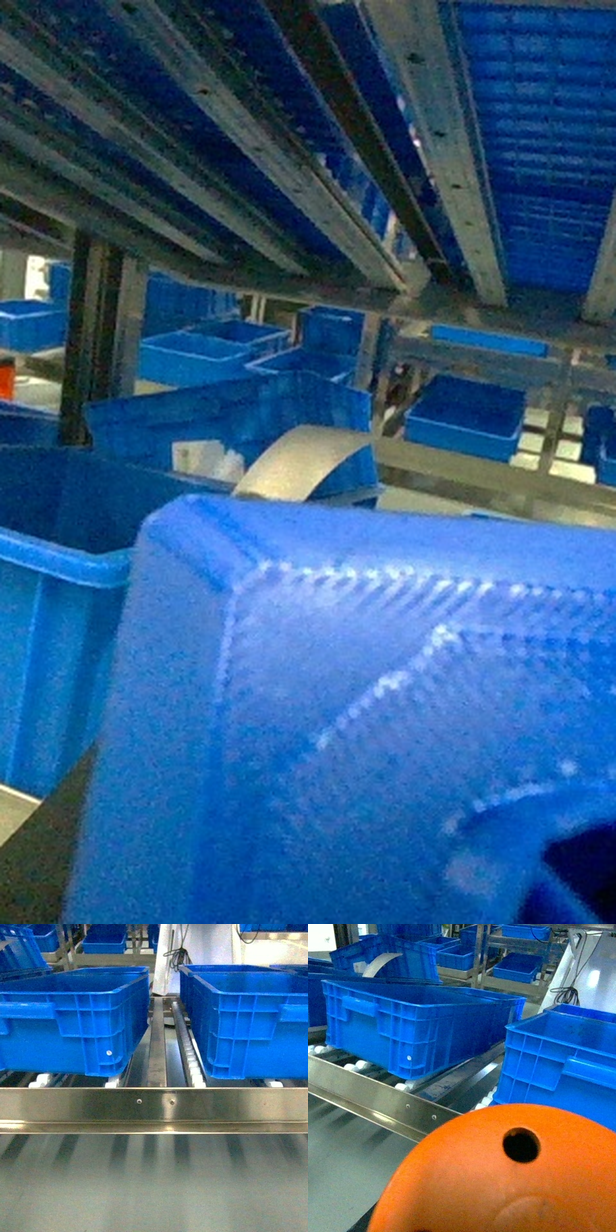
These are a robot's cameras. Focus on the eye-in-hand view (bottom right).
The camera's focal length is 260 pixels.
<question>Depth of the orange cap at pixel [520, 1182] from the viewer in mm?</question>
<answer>66 millimeters.</answer>
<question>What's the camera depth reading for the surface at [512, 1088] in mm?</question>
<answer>455 millimeters.</answer>
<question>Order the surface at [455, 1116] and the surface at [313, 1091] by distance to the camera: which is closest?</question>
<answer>The surface at [455, 1116].</answer>
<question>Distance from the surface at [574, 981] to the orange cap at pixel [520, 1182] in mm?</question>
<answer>1491 millimeters.</answer>
